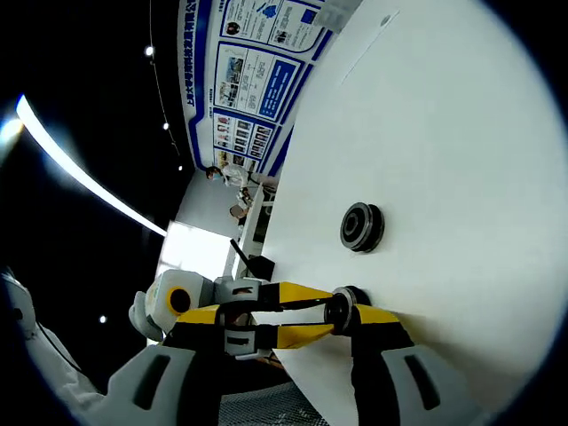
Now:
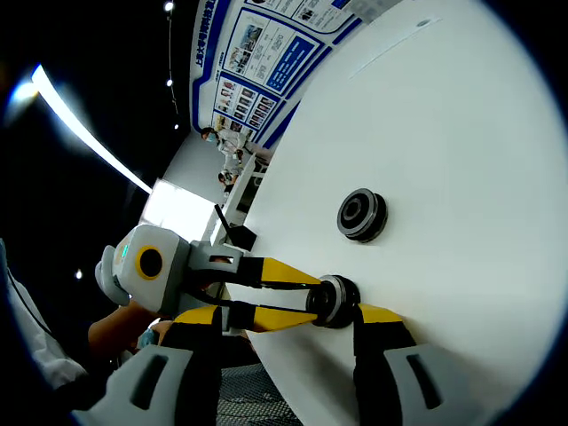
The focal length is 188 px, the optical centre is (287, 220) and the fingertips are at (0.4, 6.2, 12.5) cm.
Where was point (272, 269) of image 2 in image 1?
[288, 291]
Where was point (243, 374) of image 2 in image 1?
[276, 393]
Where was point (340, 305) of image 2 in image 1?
[352, 312]
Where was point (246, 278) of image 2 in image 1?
[267, 303]
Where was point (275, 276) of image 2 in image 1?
[291, 296]
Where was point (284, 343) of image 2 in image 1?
[311, 357]
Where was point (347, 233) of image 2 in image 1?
[350, 246]
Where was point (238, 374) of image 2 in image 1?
[271, 393]
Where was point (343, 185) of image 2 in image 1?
[341, 201]
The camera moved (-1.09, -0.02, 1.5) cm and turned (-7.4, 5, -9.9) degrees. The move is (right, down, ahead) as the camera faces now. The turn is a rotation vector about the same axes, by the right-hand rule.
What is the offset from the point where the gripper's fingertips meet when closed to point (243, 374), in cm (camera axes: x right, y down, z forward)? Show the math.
Match in image 1: (276, 393)
Lens distortion: too large to triangulate
Estimated depth ~ 17.2 cm
Right of the camera ~ -5.5 cm
Down from the camera ~ 19.3 cm
From the fingertips = (right, down, depth) - fingertips = (-5.5, 19.3, 17.2) - (0.4, 6.2, 12.5) = (-5.9, 13.1, 4.7) cm
Between the fingers? no
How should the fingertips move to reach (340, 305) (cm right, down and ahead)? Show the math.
Match in image 1: (352, 312)
Lens distortion: large, but it mostly cancels out here
Without the rotation = (352, 312) rotated by (7.4, -5, 9.9) degrees = (318, 290)
Parallax in x = 318 - 340 = -22 px
Pixels from centre = 318 - 287 = 31 px
Depth = (focal length * move right - pixels from centre * move ahead) / parallax = (188 * (-1.09) - 31 * 1.5) / (-22) = (-204.92 - 46.5) / (-22) = -251.42 / (-22) = 11.4 cm
Right of the camera ~ 3.6 cm
Down from the camera ~ 5.7 cm
From the fingertips = (right, down, depth) - fingertips = (3.6, 5.7, 11.4) - (0.4, 6.2, 12.5) = (3.2, -0.5, -1.1) cm
Between the fingers? maybe
